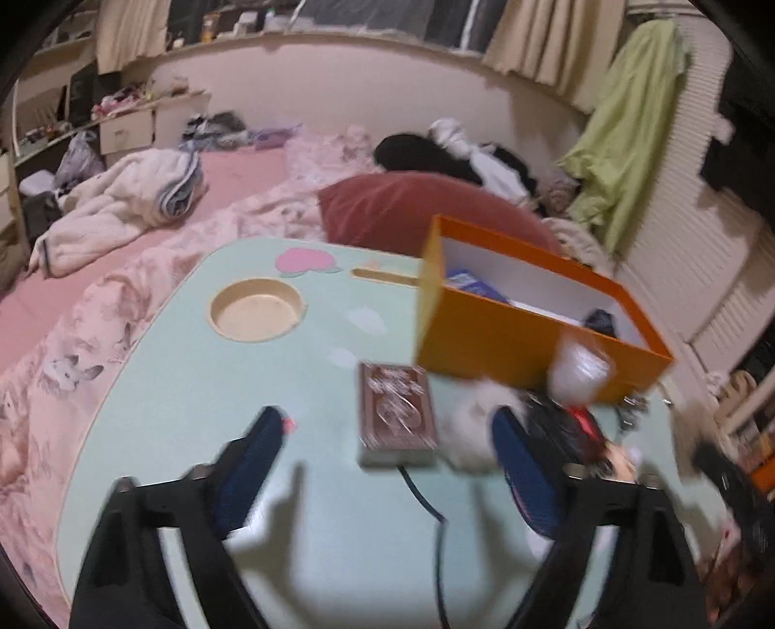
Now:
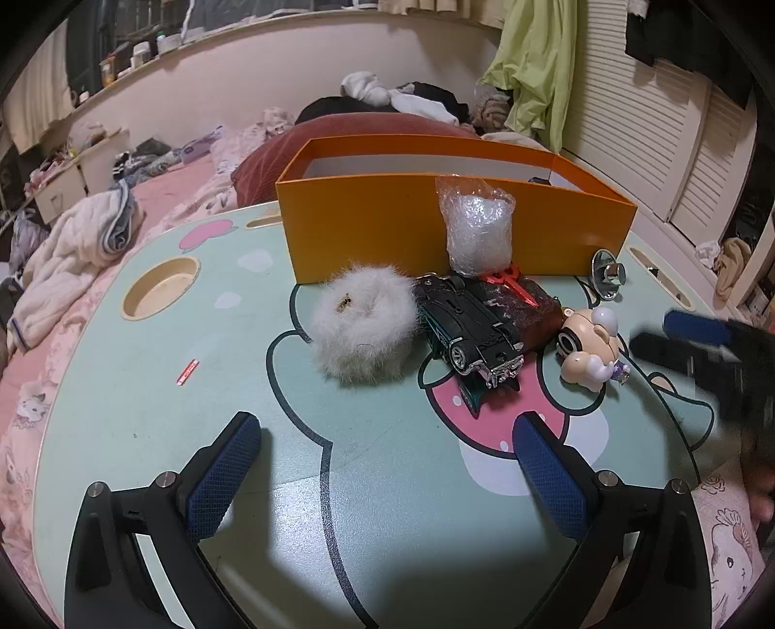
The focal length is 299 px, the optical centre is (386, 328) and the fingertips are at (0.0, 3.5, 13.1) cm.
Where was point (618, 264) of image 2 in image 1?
[646, 401]
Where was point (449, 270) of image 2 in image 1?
[543, 392]
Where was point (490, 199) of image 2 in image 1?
[594, 355]
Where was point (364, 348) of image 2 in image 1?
[486, 452]
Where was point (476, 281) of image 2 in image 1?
[562, 411]
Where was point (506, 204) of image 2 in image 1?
[601, 365]
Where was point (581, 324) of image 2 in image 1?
[617, 458]
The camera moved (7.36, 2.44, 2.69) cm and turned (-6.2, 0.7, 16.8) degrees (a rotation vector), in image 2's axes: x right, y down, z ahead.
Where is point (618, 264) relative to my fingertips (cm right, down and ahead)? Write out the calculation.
Match in image 1: (646, 401)
Lens distortion: too large to triangulate
Estimated depth ~ 16.2 cm
Right of the camera ~ 16.6 cm
Down from the camera ~ -4.6 cm
Offset = (right, down, depth) - fingertips = (16.6, -4.6, 16.2) - (0.0, 3.5, 13.1) = (16.6, -8.1, 3.1) cm
Would closing now pinch that exact spot? no
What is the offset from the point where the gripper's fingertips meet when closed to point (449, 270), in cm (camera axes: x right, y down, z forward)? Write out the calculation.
Match in image 1: (543, 392)
Lens distortion: too large to triangulate
Estimated depth ~ 17.1 cm
Right of the camera ~ 3.7 cm
Down from the camera ~ -3.5 cm
Offset = (right, down, depth) - fingertips = (3.7, -3.5, 17.1) - (0.0, 3.5, 13.1) = (3.7, -7.0, 4.0) cm
Would closing now pinch that exact spot? no
